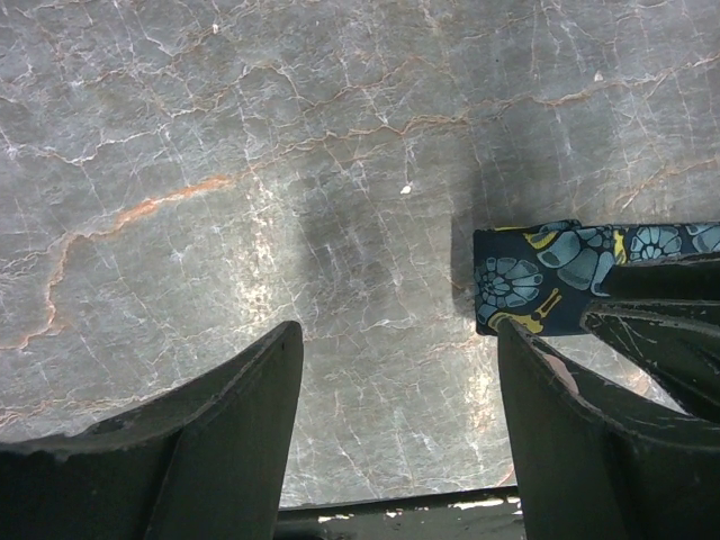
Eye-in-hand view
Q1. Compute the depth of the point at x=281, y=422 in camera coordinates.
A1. 0.12 meters

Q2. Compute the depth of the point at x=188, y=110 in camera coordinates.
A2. 0.22 meters

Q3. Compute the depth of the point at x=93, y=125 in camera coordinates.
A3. 0.22 meters

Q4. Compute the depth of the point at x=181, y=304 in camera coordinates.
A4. 0.23 meters

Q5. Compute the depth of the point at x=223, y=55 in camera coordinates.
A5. 0.21 meters

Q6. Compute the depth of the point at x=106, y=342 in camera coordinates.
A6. 0.23 meters

